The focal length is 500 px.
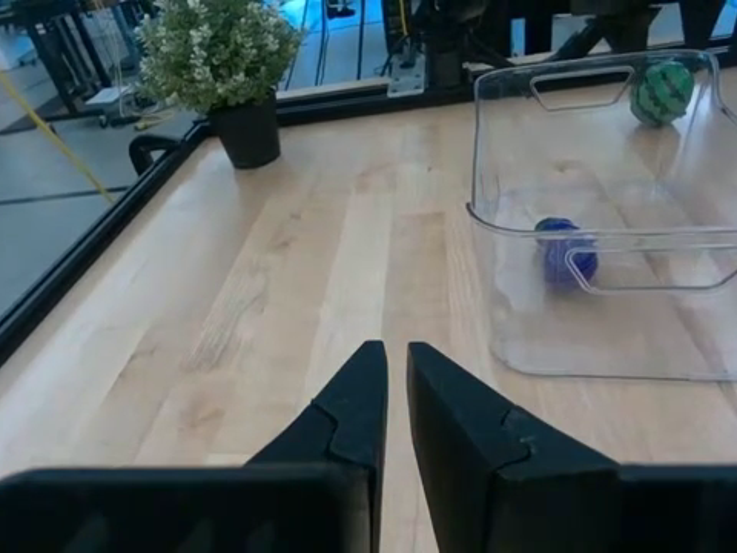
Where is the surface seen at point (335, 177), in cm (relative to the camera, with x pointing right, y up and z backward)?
(-3.7, 11.1, -55.6)

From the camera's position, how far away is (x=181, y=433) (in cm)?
29.9

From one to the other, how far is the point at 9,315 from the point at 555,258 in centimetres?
43.0

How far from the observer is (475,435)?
0.218ft

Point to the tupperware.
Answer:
(627, 231)

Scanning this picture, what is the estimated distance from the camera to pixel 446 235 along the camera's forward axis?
0.431 meters

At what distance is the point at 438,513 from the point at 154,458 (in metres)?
0.256

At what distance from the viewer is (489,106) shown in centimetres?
43.4

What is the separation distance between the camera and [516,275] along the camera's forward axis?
0.823ft

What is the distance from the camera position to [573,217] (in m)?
0.422

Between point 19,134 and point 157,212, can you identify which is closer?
point 157,212

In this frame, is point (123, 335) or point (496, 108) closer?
point (123, 335)

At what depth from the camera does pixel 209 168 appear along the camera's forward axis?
0.639 metres

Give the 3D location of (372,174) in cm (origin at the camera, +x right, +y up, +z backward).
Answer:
(0.4, 11.2, -54.8)

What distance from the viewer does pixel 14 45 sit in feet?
14.782

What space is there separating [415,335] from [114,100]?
4.880 m

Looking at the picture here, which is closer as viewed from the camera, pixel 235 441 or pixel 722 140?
pixel 235 441

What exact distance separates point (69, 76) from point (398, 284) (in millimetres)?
5115
